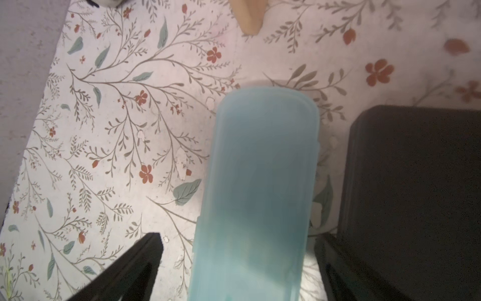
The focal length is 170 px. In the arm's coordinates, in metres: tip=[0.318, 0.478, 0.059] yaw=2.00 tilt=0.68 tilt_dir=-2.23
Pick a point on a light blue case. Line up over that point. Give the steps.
Light blue case: pixel (252, 222)
Going straight down, the gripper lands at: (254, 226)
Error right in the picture ≈ -0.001 m
Error up in the picture ≈ 0.004 m
Picture right, in the arm's axes = (cos(yaw), sin(yaw)) = (cos(2.00), sin(2.00)) = (-0.416, 0.909)
Picture up, in the arm's axes = (-sin(yaw), cos(yaw)) = (-0.909, -0.416)
Move = error right × picture right + error up × picture up = -0.001 × (-0.416, 0.909) + 0.004 × (-0.909, -0.416) = (-0.003, -0.003) m
New position = tip + move = (0.318, 0.478) + (-0.003, -0.003) = (0.315, 0.475) m
Length of the move = √((-0.003)² + (-0.003)²) = 0.004 m
Lined up before the move (within 0.02 m)? 0.004 < 0.02, so yes
